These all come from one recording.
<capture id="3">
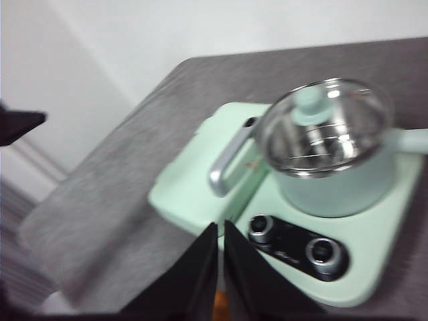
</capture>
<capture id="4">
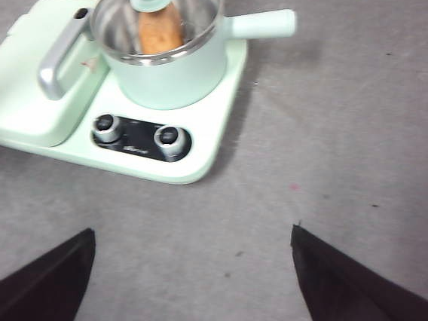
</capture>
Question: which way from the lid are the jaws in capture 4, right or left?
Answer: right

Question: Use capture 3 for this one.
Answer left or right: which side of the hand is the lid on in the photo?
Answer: right

